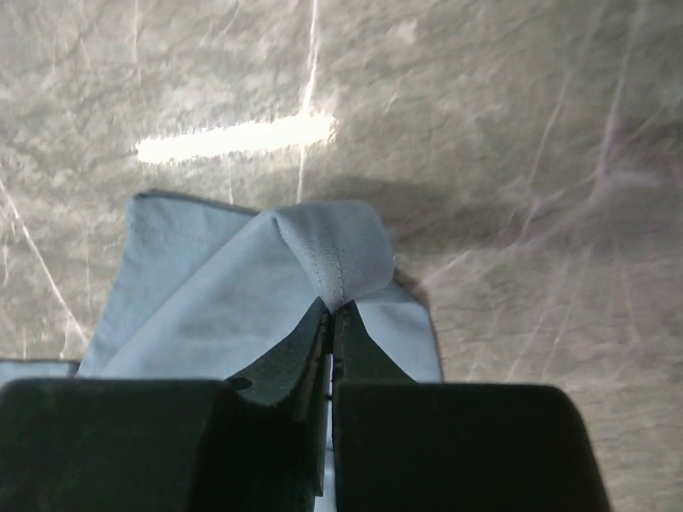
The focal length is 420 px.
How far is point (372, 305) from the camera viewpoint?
191mm

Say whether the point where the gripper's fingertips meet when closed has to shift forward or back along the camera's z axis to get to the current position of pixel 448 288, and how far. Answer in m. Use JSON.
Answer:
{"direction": "forward", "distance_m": 0.036}

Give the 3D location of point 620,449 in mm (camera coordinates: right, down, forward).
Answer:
(128, 93, 197)

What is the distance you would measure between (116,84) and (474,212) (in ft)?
0.537

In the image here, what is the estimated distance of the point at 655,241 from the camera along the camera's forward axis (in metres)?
0.164

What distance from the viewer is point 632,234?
16.4 centimetres

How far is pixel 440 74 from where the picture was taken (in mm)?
158

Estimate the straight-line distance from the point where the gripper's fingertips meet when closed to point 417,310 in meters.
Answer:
0.055

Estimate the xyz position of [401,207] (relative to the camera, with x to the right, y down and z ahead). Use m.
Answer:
(0.022, -0.020, 0.177)

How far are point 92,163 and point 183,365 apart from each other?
111 millimetres

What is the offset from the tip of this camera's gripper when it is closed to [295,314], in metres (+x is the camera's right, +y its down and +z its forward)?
(-0.021, 0.010, 0.052)

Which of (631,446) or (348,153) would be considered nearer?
(348,153)

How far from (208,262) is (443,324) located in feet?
0.374

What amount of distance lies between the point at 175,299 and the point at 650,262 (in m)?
0.214

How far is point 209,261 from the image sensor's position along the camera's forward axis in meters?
0.200

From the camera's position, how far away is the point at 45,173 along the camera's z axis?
0.203 metres

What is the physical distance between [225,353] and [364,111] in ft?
0.456

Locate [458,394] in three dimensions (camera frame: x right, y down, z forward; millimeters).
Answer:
(9, 11, 33)

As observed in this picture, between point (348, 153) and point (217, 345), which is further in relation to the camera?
point (217, 345)

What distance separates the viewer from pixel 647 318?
174 mm

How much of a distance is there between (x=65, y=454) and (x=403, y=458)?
25mm

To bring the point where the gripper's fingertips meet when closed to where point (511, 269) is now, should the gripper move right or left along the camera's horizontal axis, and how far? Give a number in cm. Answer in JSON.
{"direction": "right", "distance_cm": 7.4}

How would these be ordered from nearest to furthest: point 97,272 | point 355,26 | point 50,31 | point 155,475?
point 155,475, point 355,26, point 50,31, point 97,272

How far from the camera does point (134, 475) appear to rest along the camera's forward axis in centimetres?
2.9

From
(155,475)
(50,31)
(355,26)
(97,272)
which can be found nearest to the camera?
(155,475)

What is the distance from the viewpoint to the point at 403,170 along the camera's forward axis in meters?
0.172

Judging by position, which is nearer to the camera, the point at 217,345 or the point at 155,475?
the point at 155,475
